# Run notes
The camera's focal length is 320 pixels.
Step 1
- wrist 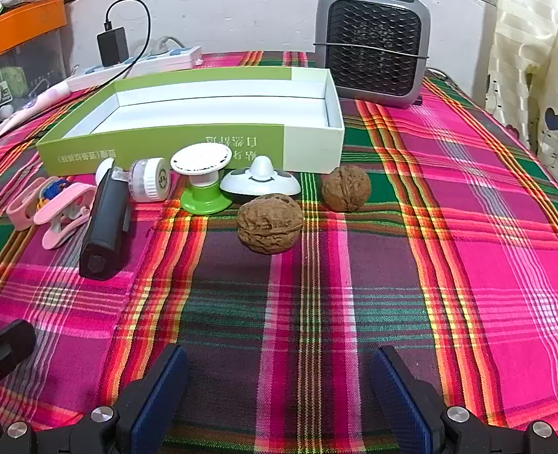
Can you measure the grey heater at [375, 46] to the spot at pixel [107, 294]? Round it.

0.31 m.

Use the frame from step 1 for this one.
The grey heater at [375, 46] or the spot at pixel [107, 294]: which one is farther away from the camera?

The grey heater at [375, 46].

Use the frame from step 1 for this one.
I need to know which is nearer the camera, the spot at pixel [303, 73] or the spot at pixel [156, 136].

The spot at pixel [156, 136].

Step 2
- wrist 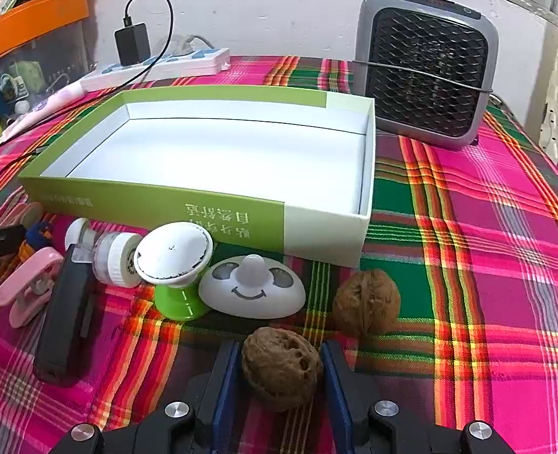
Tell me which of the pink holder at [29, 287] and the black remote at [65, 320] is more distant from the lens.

The pink holder.

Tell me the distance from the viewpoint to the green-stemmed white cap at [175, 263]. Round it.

0.12 m.

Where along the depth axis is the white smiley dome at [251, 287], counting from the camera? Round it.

0.12 m.

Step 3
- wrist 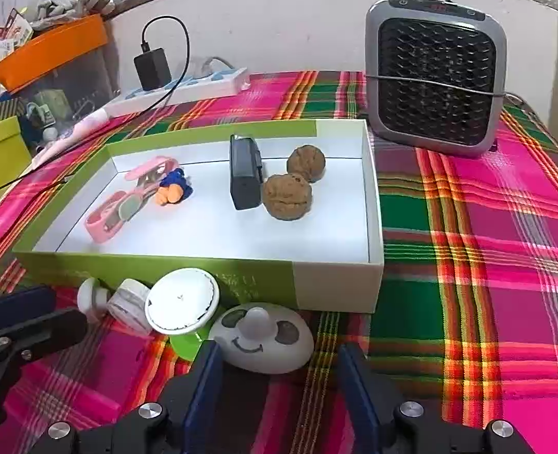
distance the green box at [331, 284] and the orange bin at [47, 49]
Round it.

0.62 m.

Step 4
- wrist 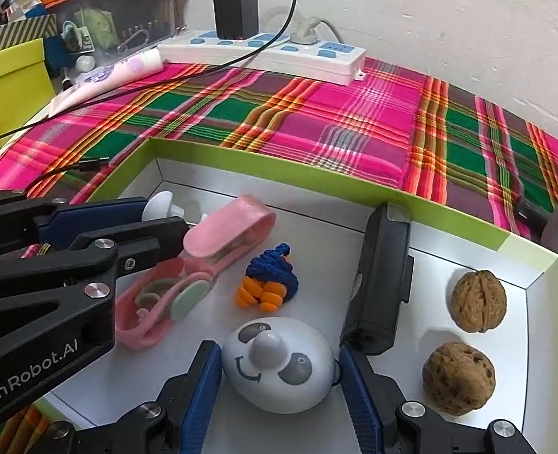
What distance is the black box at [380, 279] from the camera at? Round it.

0.12 m.

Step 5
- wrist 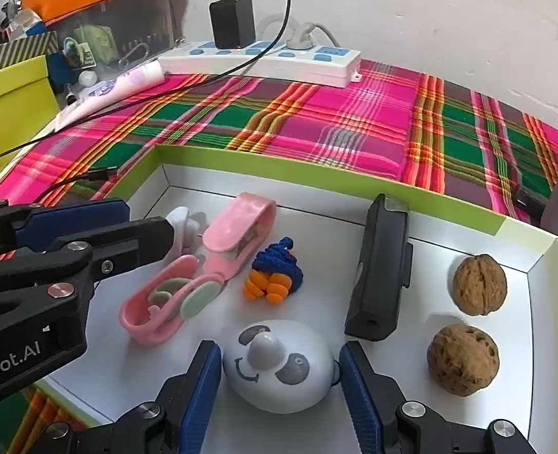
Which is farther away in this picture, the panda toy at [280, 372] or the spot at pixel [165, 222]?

The spot at pixel [165, 222].

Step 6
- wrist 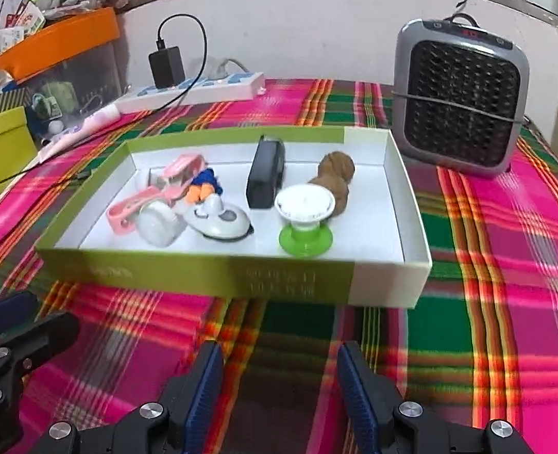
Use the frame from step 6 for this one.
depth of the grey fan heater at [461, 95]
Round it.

0.21 m.

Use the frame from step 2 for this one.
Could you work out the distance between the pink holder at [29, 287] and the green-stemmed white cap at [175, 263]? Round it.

0.10 m.

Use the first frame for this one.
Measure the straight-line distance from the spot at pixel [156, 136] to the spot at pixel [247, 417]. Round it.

0.18 m.

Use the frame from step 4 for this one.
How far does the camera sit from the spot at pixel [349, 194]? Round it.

0.15 m.

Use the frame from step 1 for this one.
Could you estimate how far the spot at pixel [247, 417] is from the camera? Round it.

0.10 m.

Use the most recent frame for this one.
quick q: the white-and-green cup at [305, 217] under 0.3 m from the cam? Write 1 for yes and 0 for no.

1

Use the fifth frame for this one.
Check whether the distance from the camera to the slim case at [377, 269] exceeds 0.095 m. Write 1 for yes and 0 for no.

1

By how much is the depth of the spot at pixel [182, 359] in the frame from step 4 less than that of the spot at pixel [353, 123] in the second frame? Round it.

0.12 m.

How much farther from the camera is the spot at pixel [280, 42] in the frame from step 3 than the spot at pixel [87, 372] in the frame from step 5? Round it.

0.40 m.

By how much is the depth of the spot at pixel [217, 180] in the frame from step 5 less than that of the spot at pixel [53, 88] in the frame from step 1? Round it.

0.21 m.

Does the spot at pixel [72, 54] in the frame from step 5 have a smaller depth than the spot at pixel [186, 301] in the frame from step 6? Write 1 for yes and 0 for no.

0

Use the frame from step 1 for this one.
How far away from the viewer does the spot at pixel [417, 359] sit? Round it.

0.12 m.

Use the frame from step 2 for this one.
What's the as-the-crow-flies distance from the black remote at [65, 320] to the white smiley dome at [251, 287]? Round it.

0.08 m.

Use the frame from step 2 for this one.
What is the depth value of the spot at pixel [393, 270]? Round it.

0.15 m.

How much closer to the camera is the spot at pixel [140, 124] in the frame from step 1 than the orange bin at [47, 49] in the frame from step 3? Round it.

0.11 m.

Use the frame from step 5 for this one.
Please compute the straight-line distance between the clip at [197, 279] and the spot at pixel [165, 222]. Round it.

0.03 m.

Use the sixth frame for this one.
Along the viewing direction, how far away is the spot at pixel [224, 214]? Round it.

0.19 m.

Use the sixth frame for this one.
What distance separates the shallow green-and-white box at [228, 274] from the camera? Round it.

0.16 m.

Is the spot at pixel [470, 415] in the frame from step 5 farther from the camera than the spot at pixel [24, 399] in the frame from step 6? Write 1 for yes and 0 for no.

0

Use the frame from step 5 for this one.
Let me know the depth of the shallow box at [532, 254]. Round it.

0.13 m.

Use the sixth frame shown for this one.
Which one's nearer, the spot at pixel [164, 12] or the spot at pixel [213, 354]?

The spot at pixel [213, 354].

